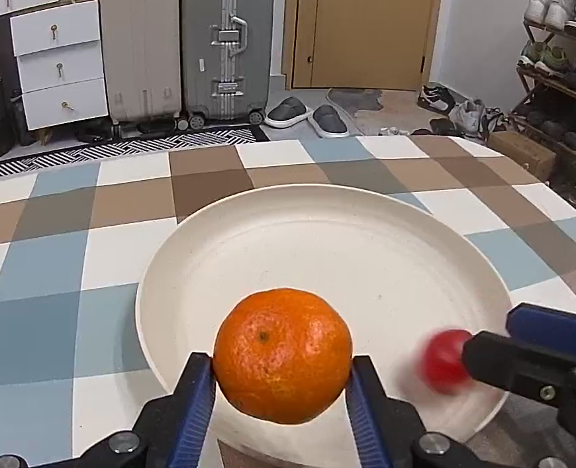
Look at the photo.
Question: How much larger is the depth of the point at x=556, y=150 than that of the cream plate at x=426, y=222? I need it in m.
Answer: about 1.20 meters

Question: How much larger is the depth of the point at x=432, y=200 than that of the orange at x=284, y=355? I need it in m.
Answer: about 0.27 meters

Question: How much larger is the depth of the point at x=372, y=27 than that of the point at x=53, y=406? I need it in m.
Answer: about 2.45 meters

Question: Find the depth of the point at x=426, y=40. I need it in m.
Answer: about 2.76 meters

